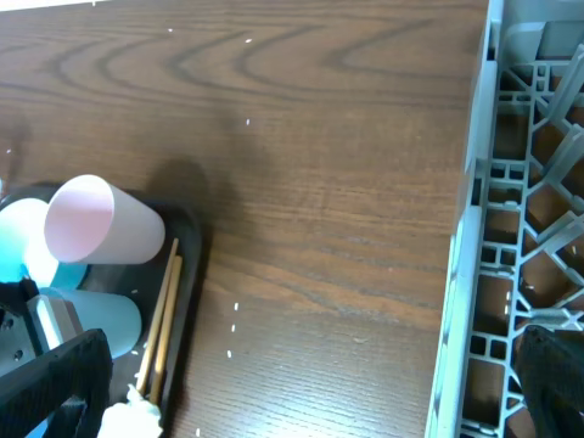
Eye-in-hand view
Quick check: how far is the surface at 426,416 from the surface at 155,270? Use a full sentence.
A straight line from the surface at 426,416 to the surface at 155,270 would be 28.0 centimeters long.
Quick check: how far is the surface at 533,380 from the surface at 173,183? Use a full sentence.
A straight line from the surface at 533,380 to the surface at 173,183 would be 39.6 centimeters long.
Quick check: how far is the surface at 529,20 from the surface at 298,404? Use a full sentence.
A straight line from the surface at 529,20 to the surface at 298,404 would be 34.4 centimeters long.
The surface at 529,20 is how far from the camera? Use a full sentence.
Measured from the camera, the surface at 529,20 is 27.0 centimeters away.
Roughly how much farther back than the surface at 533,380 is the surface at 155,270? Use a full sentence.
The range offset of the surface at 155,270 beyond the surface at 533,380 is 32.4 centimeters.
